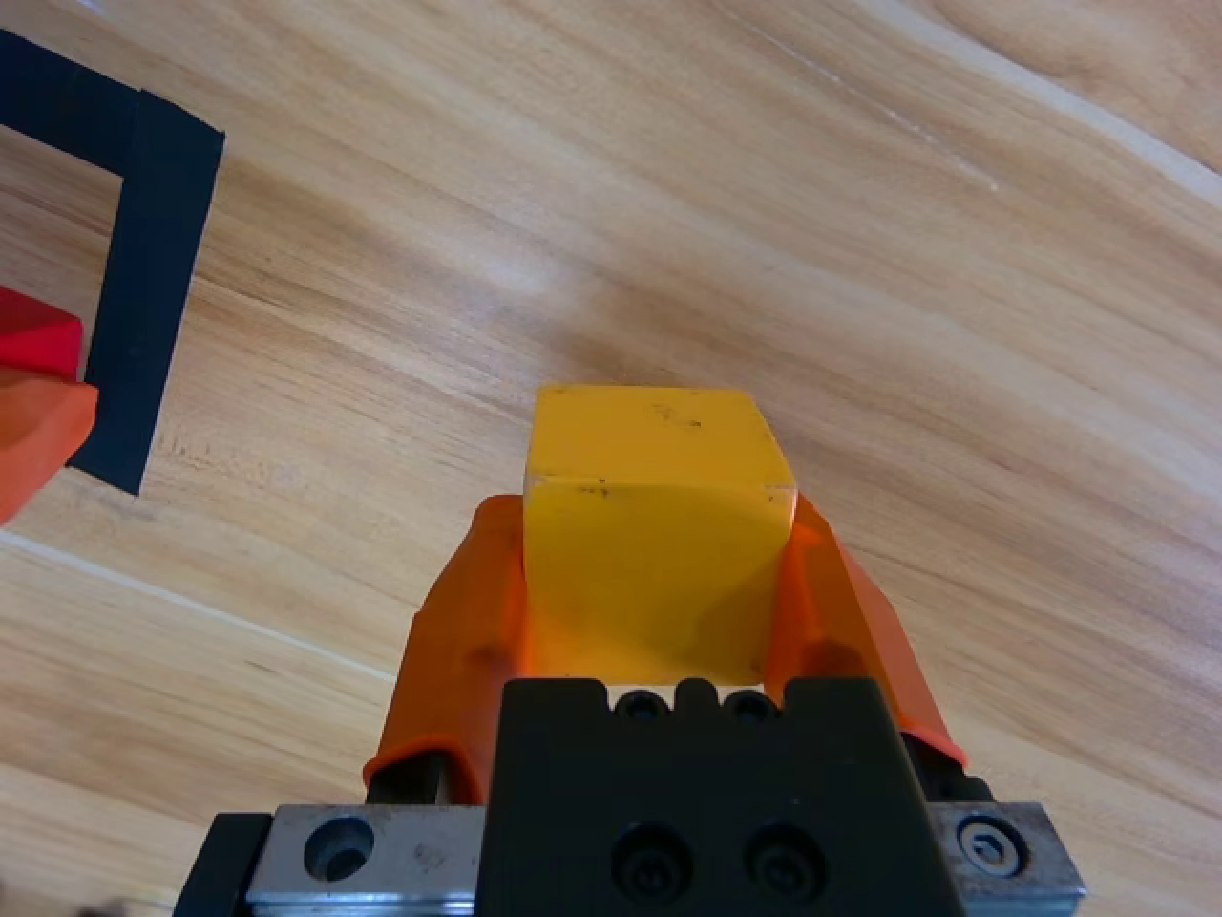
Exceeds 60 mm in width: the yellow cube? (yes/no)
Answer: no
